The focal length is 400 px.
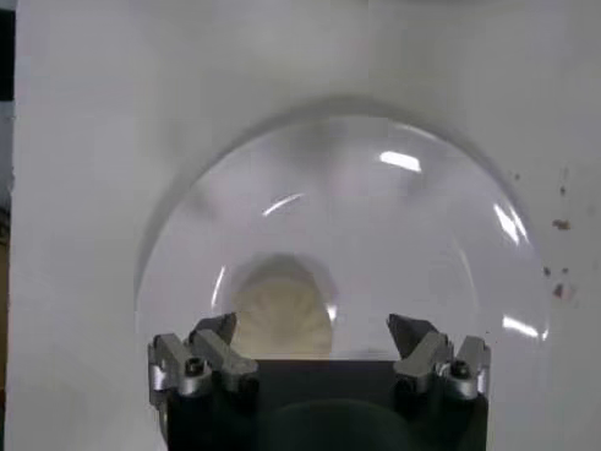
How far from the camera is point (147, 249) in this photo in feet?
1.003

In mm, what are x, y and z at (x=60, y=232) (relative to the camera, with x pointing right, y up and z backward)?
(-181, -5, -298)

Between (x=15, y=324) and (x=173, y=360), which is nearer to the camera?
(x=173, y=360)

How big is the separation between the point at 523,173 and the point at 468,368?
24.7 cm

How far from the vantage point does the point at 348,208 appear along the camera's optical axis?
1.044ft

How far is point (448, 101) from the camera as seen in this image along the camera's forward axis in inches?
13.10

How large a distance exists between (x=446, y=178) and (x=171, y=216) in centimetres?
21.0

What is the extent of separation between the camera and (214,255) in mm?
302

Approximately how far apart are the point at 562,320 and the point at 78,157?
1.375 feet

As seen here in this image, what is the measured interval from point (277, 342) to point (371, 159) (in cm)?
15.6

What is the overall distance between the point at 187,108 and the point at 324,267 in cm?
16.4

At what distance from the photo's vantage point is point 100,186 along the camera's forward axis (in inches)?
11.87

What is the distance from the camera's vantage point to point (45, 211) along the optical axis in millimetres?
297

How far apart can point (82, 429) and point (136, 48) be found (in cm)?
29.3

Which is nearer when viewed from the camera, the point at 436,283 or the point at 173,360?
the point at 173,360

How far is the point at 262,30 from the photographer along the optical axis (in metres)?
0.314

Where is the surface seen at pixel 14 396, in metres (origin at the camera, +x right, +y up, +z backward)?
(-0.214, -0.127, -0.293)

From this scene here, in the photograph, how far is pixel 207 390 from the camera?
0.466 ft

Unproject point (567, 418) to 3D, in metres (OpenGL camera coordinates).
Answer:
(0.232, -0.167, -0.348)

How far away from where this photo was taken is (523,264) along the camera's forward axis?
12.66 inches

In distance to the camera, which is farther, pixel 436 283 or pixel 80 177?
pixel 436 283
